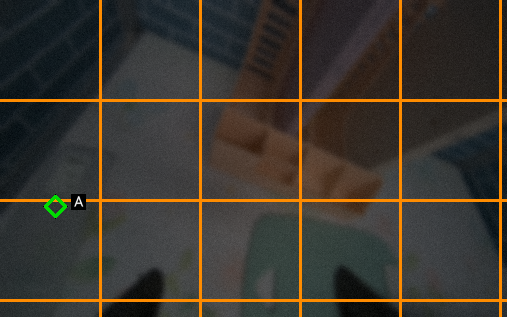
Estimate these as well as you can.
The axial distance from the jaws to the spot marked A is 0.128 metres.
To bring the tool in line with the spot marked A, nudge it left.
